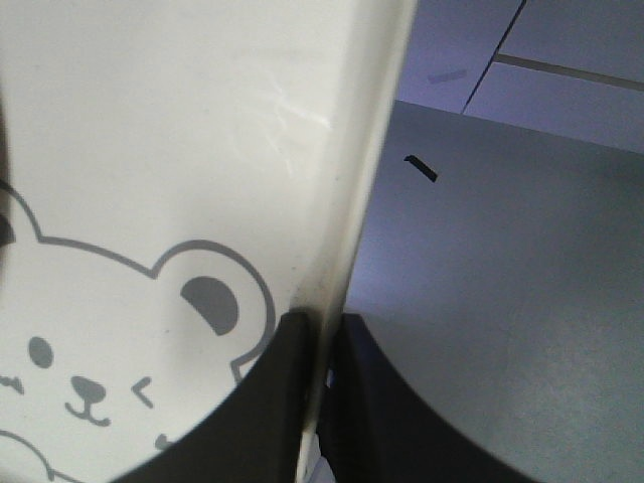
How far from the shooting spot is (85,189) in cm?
13.6

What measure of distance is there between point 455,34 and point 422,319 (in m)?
0.671

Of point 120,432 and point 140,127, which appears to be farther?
point 120,432

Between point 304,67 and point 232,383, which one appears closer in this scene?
point 304,67

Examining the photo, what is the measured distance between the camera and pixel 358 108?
11.5cm

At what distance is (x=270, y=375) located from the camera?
85mm

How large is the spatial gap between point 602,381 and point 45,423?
1156 mm

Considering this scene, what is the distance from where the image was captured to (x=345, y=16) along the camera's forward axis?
11.0 centimetres

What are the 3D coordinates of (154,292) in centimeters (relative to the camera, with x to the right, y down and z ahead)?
(-4.6, 1.9, 13.8)

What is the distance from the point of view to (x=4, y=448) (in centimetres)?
16.9

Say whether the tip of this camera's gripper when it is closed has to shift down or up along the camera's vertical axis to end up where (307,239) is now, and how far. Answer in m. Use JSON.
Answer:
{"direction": "up", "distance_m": 0.026}

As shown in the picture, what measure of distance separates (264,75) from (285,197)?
0.097ft

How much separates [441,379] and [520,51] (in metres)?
0.593

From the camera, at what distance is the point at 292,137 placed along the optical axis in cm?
12.0

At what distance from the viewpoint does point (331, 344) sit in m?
0.105

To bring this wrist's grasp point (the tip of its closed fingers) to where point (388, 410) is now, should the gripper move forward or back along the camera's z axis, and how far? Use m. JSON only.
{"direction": "back", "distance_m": 0.044}

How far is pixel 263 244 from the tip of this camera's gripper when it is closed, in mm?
30

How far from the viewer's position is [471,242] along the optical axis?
3.619 feet

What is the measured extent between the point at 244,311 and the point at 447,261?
1026 millimetres

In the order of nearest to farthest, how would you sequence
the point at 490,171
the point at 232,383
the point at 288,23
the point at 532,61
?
the point at 288,23, the point at 232,383, the point at 532,61, the point at 490,171

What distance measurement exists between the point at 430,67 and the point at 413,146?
0.363 meters

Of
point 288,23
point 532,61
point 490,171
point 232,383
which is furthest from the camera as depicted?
point 490,171

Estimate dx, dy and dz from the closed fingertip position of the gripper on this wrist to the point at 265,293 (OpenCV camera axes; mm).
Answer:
(-15, -12, 9)

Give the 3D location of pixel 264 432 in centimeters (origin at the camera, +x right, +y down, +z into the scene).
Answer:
(-0.8, 2.9, 6.8)

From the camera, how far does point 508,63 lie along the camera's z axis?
0.659 metres

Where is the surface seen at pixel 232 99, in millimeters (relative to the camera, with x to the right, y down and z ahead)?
(-22, -30, 122)

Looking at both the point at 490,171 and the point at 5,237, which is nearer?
the point at 5,237
